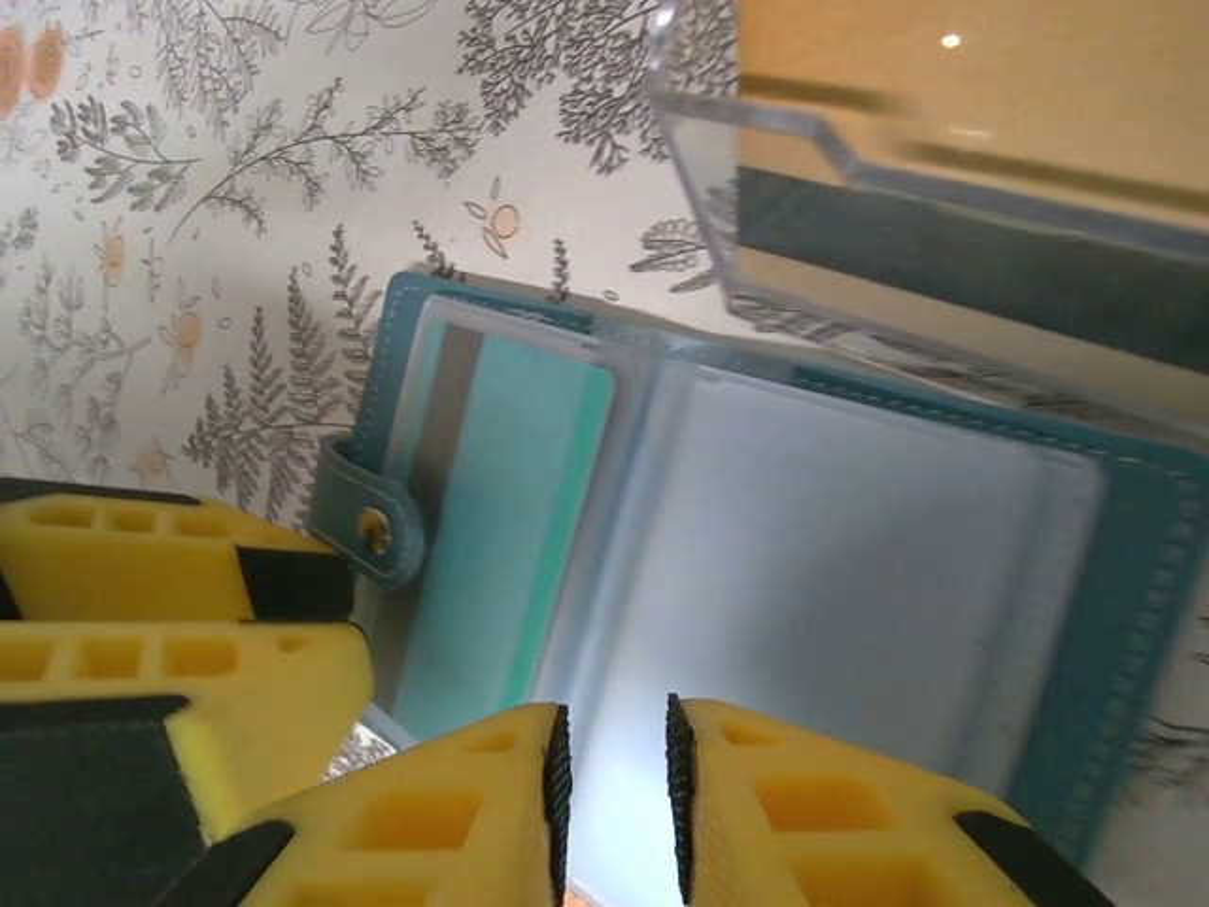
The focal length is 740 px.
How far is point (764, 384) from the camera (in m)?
0.118
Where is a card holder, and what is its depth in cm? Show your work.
Location: (631, 514)
Edge pixels: (330, 542), (1131, 733)
Apparent size = sqrt((1131 - 330)**2 + (733 - 542)**2) = 823 px
Actual size ~ 14.2 cm
Distance = focal length * actual size / apparent size = 740 * 14.2 / 823 = 12.8 cm
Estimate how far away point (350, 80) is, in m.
0.190
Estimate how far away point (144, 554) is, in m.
0.138
